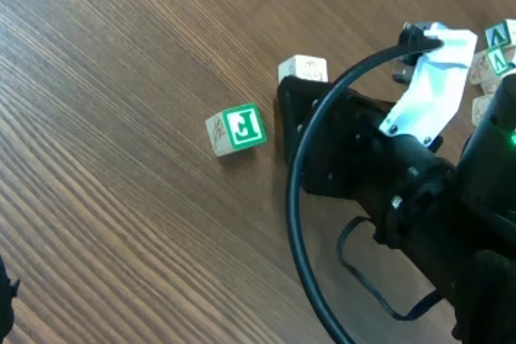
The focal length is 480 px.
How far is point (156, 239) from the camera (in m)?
0.32
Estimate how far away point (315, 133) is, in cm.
29.4
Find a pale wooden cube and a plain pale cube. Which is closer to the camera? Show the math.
Pale wooden cube: pixel (506, 34), depth ≈ 51.5 cm
Plain pale cube: pixel (305, 66), depth ≈ 37.5 cm
Comparison: 37.5 < 51.5
Closer: plain pale cube
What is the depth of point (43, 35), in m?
0.32
